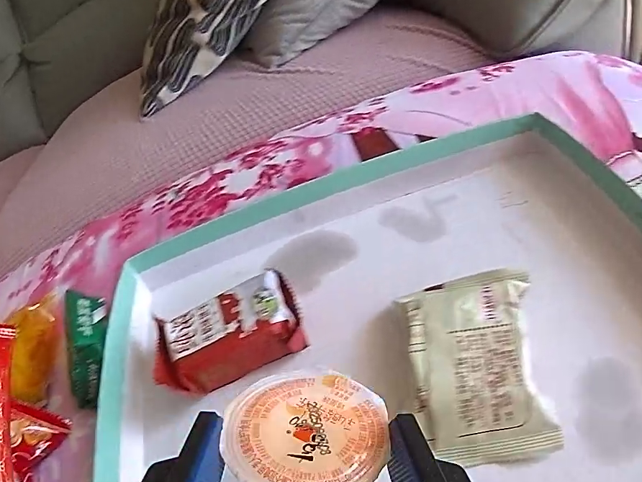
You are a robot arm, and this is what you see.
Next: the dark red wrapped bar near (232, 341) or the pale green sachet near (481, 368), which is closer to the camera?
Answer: Going with the pale green sachet.
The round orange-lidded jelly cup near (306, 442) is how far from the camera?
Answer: Approximately 11.4 centimeters.
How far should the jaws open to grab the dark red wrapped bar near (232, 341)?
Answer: 4.4 centimeters
